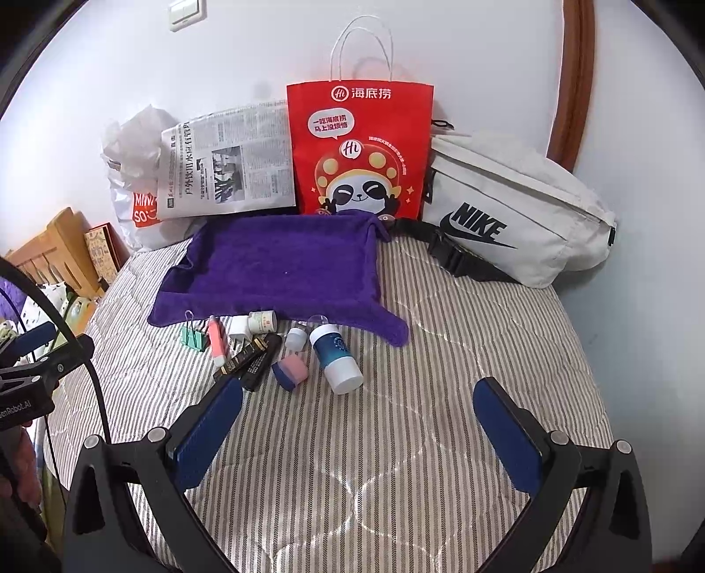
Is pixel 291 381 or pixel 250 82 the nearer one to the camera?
pixel 291 381

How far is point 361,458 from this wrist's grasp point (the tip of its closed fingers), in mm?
162

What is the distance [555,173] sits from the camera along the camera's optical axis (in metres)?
0.28

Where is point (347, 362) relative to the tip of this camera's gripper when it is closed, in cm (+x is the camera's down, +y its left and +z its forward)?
(2.9, 1.2, 14.8)

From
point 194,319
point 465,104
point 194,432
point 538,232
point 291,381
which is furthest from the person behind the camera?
point 465,104

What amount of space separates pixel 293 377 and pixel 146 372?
0.23 metres

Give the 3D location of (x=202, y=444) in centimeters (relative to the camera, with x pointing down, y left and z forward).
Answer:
(4.7, 5.1, 6.9)

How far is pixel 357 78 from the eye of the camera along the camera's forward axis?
1.215 ft

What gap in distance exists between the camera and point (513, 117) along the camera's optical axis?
399 millimetres

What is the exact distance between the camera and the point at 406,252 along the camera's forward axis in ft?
1.52

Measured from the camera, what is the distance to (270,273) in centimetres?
41.4

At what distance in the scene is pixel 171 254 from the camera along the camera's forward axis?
1.561ft

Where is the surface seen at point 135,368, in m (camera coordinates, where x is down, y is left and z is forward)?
(0.103, 0.330, 0.293)

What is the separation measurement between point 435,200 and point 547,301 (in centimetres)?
26.6

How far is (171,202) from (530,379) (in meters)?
0.62

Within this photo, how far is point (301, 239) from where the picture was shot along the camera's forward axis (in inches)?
18.68

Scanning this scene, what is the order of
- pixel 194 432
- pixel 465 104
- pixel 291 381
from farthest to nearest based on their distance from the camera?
1. pixel 465 104
2. pixel 291 381
3. pixel 194 432

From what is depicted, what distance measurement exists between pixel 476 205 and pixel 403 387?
29.8cm

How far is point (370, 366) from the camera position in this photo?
0.31 m

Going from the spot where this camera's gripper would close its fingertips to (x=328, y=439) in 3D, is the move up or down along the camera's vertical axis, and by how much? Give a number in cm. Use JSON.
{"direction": "down", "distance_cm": 10.6}

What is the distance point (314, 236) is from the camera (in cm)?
47.7

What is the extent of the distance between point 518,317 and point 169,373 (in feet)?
1.66

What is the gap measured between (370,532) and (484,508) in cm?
11.6

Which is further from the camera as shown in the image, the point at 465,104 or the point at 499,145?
the point at 465,104

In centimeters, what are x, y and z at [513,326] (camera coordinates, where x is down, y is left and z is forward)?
(4.0, -22.5, 34.7)

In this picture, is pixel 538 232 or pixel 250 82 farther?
pixel 250 82

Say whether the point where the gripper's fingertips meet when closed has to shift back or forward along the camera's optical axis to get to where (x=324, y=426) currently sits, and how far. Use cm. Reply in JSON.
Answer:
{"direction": "forward", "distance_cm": 13.2}
